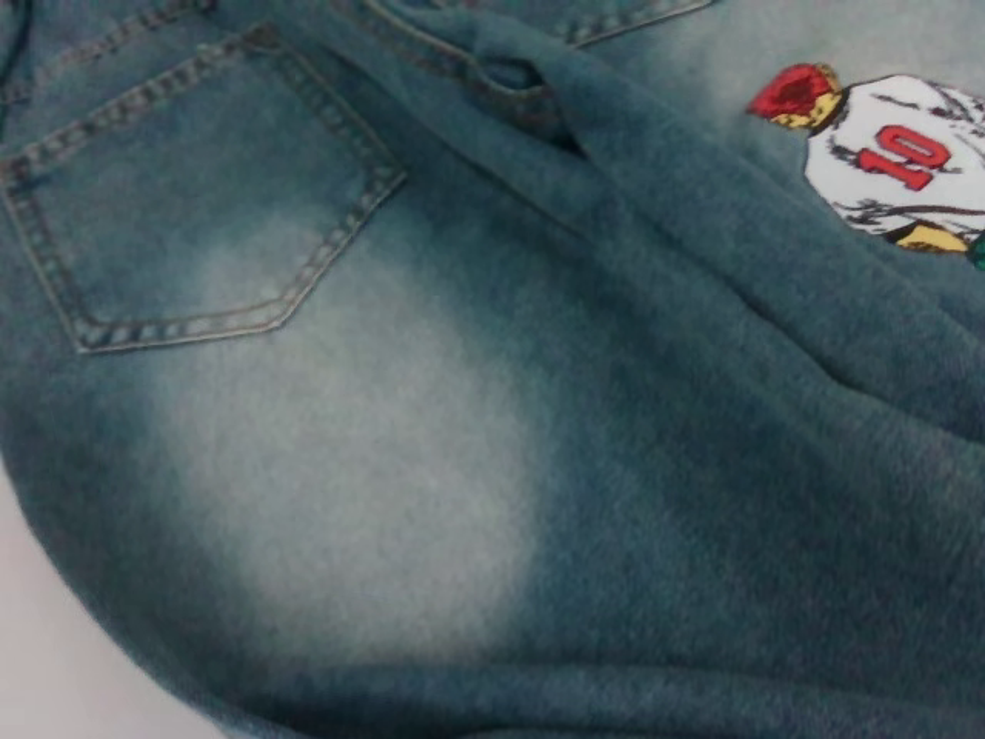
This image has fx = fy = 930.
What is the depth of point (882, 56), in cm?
31.8
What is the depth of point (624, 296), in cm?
28.2
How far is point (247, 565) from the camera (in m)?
0.264
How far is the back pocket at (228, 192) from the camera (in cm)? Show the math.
Physical size ≈ 12.3 cm
Endpoints: (49, 295), (359, 118)
Size in pixels = sqrt((359 - 49)^2 + (295 - 118)^2) = 357 px
Depth = focal length * physical size / size in pixels = 930 * 12.3 / 357 = 32.0 cm
